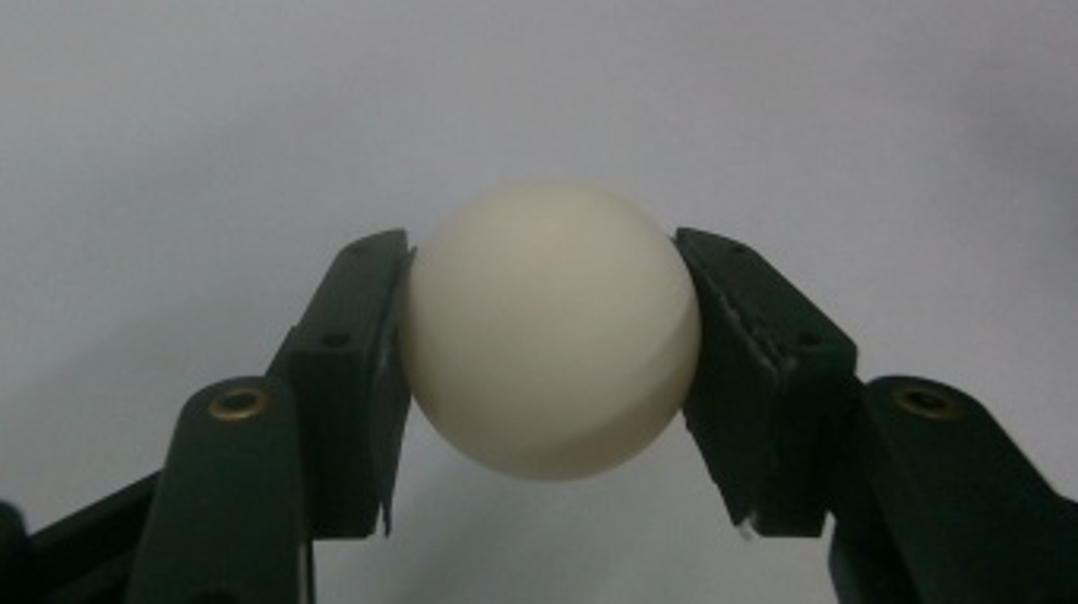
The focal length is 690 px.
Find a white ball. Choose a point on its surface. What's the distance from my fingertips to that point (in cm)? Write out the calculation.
Where the fingertips would meet: pixel (533, 289), depth: about 11.4 cm
White ball: pixel (551, 343), depth: about 7.0 cm
Ahead = object depth - fingertip depth = 7.0 - 11.4 = -4.4 cm
Right of the fingertips: about -0.2 cm
Down from the fingertips: about 0.3 cm
Straight-line distance = sqrt(ahead^2 + right^2 + down^2) = sqrt((-4.4)^2 + (-0.2)^2 + 0.3^2) = 4.4 cm
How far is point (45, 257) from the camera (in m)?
0.164
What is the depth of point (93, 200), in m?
0.175
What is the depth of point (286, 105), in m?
0.207
